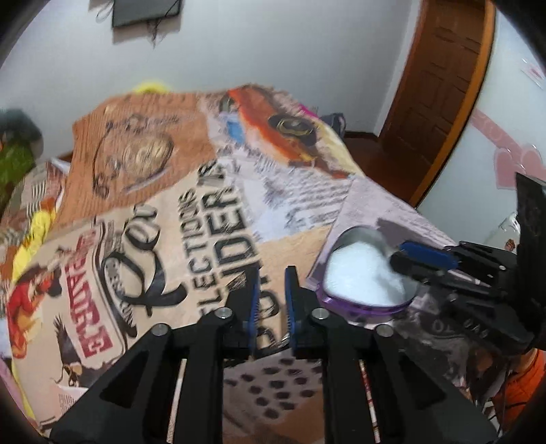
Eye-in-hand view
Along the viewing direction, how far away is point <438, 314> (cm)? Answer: The depth of point <438, 314> is 16.0 cm.
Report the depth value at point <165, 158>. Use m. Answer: The range from the camera to point <165, 158> is 0.397 m.
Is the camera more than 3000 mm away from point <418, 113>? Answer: no
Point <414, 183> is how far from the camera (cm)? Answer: Looking through the camera, point <414, 183> is about 155.0 cm away.
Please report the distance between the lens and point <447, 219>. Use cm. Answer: From the lens, point <447, 219> is about 90.8 cm away.
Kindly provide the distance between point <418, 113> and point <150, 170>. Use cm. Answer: The distance from point <418, 113> to point <150, 170> is 203.8 cm.
